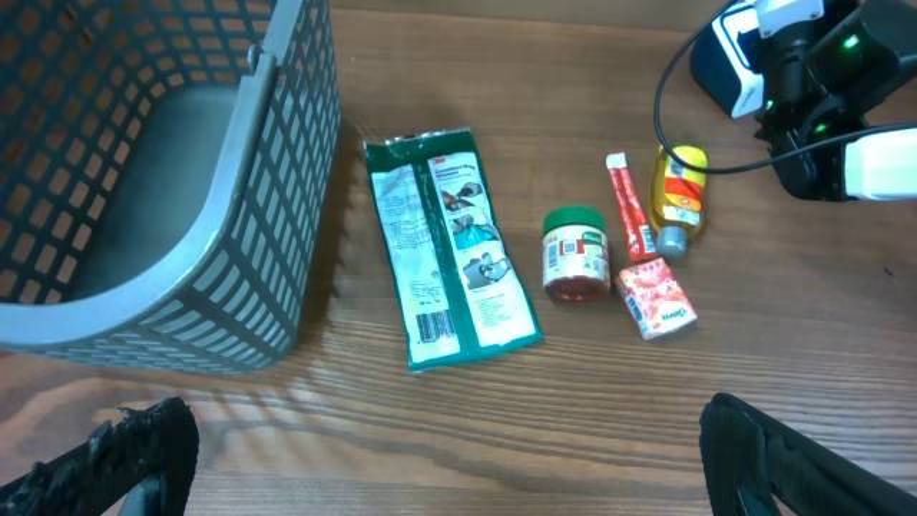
(1) If the camera image were flipped horizontally, on which side of the bottle at <677, 185> would the barcode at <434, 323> appear, left or right?
Solution: right
(2) To have a horizontal scan of the image reach the bottle at <677, 185> before the barcode, should it begin at the right or left edge?
Solution: right
